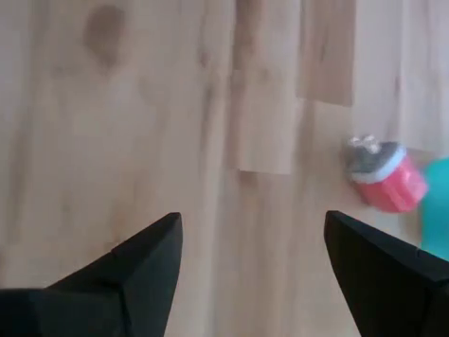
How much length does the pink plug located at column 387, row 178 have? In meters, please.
0.051
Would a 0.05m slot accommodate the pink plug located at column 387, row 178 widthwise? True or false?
True.
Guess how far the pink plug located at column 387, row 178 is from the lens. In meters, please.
0.171
